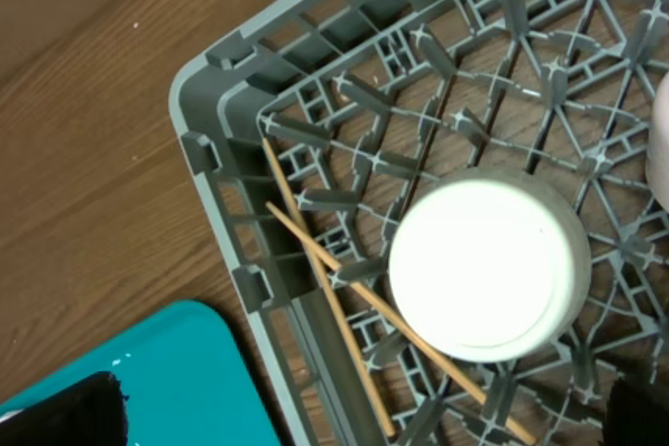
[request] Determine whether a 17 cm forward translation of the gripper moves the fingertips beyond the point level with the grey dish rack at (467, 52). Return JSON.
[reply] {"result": false}
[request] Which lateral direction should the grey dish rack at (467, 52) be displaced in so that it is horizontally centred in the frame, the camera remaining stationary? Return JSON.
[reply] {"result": "left"}
